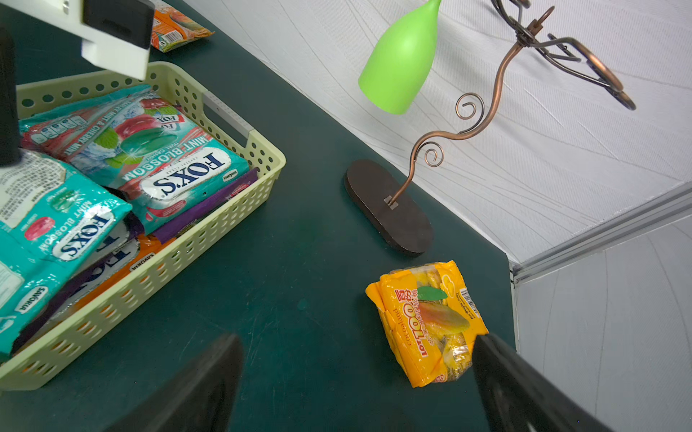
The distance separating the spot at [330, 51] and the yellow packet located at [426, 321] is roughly 0.521 m.
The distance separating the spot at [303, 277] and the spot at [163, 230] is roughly 0.174 m.
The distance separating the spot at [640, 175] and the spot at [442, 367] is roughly 0.489 m.
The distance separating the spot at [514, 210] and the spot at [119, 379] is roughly 0.689 m.
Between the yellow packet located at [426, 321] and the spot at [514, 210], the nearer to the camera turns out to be the yellow packet located at [426, 321].
